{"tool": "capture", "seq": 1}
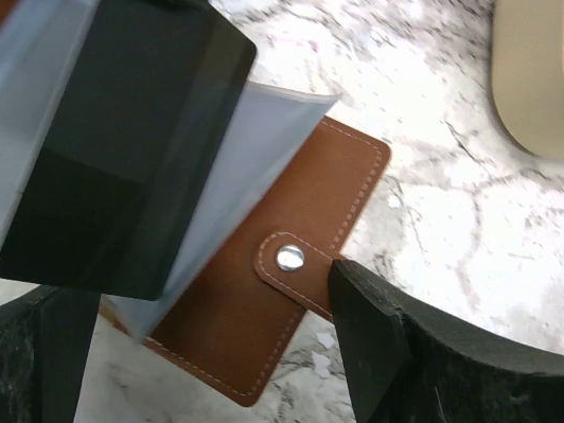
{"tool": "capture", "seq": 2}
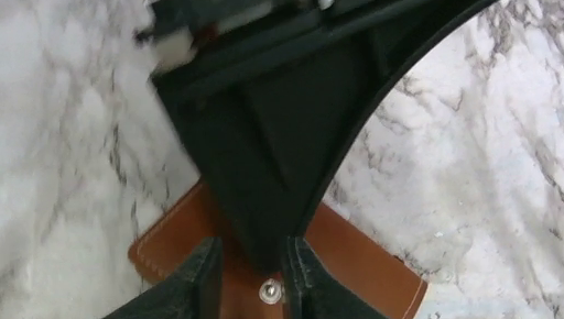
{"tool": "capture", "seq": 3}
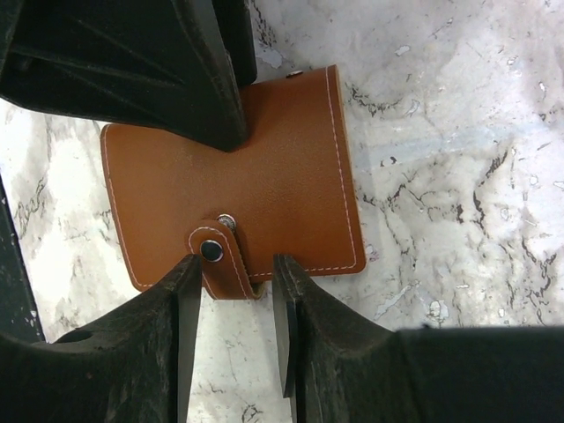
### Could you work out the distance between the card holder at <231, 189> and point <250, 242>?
0.9 inches

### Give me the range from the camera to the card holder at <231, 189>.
5.9 inches

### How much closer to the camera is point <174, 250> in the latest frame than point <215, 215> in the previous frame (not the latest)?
1.3 inches

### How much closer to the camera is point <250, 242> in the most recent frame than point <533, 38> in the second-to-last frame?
6.5 inches

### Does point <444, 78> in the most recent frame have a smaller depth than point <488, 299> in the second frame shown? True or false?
true

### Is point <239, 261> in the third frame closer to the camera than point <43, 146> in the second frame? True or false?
true

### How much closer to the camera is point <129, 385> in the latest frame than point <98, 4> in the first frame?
1.4 inches

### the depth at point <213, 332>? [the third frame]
7.2 inches

